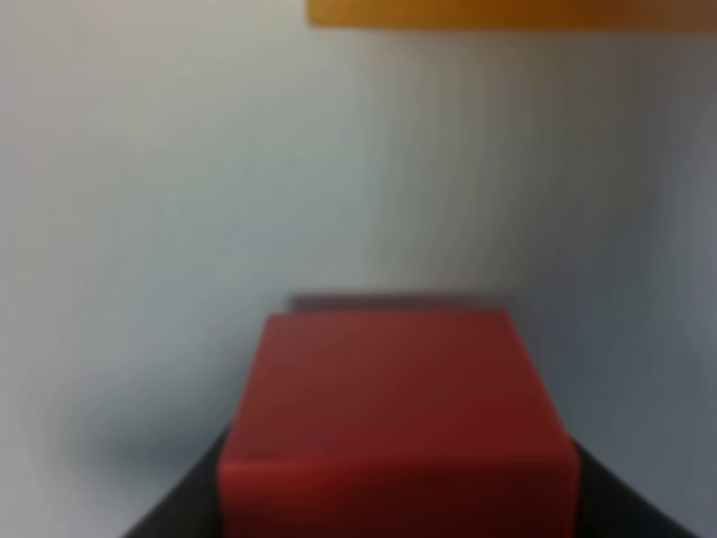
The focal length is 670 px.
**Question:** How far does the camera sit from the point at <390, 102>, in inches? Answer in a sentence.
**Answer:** It's 4.5 inches away.

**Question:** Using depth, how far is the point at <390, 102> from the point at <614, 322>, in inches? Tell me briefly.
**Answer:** Best guess: 2.4 inches.

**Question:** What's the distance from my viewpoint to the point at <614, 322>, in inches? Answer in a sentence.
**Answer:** The depth is 5.2 inches.

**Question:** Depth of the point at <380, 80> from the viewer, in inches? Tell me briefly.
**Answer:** Close to 4.4 inches.

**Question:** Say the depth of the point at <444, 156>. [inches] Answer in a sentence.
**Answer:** The point at <444, 156> sits about 4.6 inches away.

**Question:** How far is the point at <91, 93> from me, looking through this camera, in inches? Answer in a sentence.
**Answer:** The camera is 4.5 inches from the point at <91, 93>.

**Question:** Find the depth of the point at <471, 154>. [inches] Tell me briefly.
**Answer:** Around 4.6 inches.

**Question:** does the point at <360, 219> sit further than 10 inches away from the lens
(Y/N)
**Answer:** N

